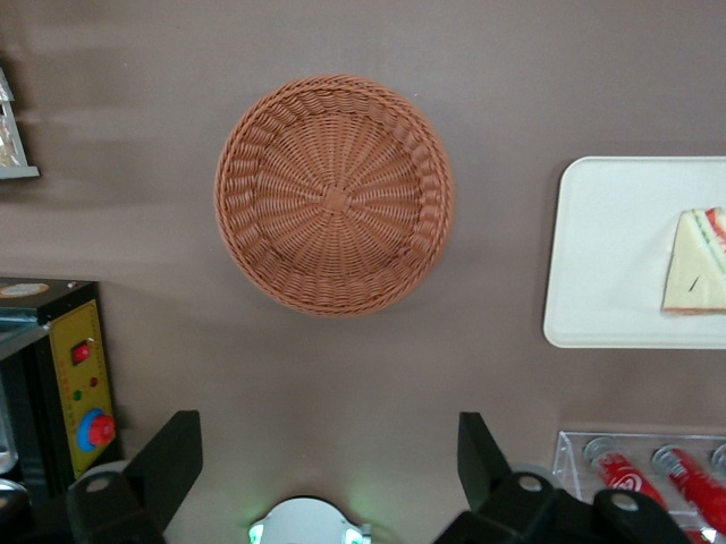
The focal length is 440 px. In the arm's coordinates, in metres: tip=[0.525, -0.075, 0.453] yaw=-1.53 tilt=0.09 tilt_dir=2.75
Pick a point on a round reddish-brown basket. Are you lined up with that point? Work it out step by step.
Round reddish-brown basket: pixel (334, 192)
Spot straight below the gripper: (367, 235)
Gap right in the picture ≈ -0.043 m
Gap up in the picture ≈ 0.058 m
Picture right, in the arm's axes = (cos(yaw), sin(yaw)) = (cos(-1.53), sin(-1.53)) = (0.041, -0.999)
Picture up, in the arm's axes = (-sin(yaw), cos(yaw)) = (0.999, 0.041)
Move = gap right × picture right + gap up × picture up = -0.043 × (0.041, -0.999) + 0.058 × (0.999, 0.041) = (0.056, 0.045) m
Goal = tip + move = (0.525, -0.075) + (0.056, 0.045) = (0.581, -0.030) m
Distance to move = √(0.056² + 0.045²) = 0.072 m
Lined up (within 0.02 m)? 0.072 ≥ 0.02, so no
